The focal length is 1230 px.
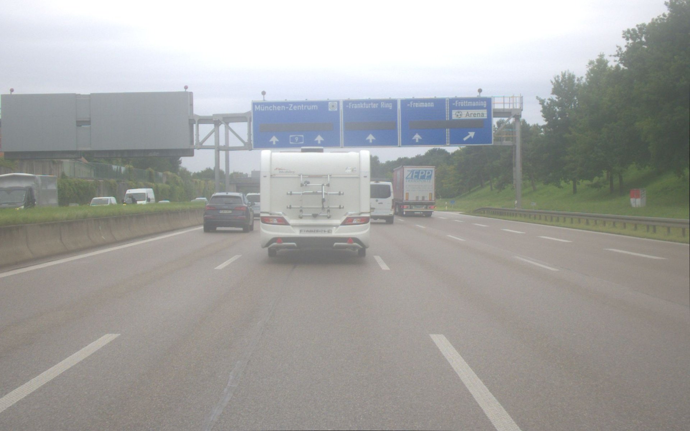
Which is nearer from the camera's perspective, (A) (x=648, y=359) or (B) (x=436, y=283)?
(A) (x=648, y=359)

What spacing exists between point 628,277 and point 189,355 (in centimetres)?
1402

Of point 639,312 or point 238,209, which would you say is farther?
point 238,209

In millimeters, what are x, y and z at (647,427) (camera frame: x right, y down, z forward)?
(2065, 1459, 8358)

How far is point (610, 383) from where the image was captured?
10189 millimetres

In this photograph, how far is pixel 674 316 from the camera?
1597 centimetres

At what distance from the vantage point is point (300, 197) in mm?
25984

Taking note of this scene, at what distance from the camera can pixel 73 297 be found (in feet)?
58.8

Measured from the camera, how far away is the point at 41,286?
65.3 feet

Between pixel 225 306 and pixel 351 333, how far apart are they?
11.8 ft

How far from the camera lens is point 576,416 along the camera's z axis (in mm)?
8573

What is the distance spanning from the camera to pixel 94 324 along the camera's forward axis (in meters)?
14.3

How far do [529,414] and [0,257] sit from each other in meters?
17.6

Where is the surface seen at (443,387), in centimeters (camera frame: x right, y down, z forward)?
(81, 140, 986)

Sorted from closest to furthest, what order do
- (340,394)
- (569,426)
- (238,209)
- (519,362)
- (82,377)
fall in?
(569,426) < (340,394) < (82,377) < (519,362) < (238,209)

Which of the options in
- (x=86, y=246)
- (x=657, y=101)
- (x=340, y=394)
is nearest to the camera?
(x=340, y=394)

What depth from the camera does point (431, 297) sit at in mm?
18890

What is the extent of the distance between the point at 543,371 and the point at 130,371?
3590mm

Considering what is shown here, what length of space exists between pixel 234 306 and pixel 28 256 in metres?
10.6

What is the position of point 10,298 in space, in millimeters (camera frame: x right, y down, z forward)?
(-4815, 1255, 17829)

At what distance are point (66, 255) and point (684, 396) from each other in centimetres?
2224

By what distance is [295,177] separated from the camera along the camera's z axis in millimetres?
26001

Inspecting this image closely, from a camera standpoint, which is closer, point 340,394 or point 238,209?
point 340,394
